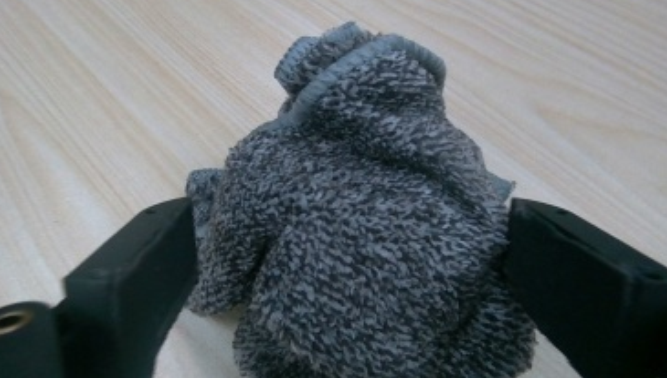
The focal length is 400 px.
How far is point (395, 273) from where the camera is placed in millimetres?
90

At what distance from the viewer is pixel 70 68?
0.193 metres

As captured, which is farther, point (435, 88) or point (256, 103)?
point (256, 103)

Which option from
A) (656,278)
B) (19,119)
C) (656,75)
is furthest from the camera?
(656,75)

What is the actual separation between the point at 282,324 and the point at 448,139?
5.9cm

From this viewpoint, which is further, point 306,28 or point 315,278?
point 306,28

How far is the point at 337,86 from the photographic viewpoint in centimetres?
9.8

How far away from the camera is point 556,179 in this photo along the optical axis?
17.1cm

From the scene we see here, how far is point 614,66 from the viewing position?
0.666ft

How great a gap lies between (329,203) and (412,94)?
0.113 ft

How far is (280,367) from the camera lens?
10.6 centimetres

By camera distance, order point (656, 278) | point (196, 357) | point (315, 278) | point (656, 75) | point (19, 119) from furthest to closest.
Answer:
point (656, 75), point (19, 119), point (196, 357), point (315, 278), point (656, 278)

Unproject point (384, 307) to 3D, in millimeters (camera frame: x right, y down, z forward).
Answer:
(11, 27, 90)

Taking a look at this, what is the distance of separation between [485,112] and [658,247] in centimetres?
8.6

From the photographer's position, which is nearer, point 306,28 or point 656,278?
point 656,278

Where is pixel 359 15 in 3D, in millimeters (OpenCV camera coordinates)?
(14, -93, 215)

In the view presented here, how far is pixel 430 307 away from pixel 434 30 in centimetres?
16.6

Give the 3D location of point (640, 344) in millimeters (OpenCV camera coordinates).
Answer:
(47, 24, 63)

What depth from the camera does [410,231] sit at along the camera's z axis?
92mm

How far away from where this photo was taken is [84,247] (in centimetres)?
15.0

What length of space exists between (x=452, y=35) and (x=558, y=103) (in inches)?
2.44

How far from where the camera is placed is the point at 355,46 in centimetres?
10.5
